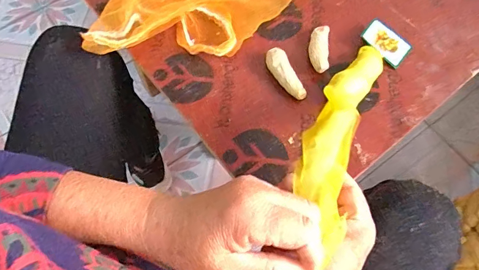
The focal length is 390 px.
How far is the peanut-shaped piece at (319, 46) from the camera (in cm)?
48.1
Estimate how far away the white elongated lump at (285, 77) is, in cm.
46.7
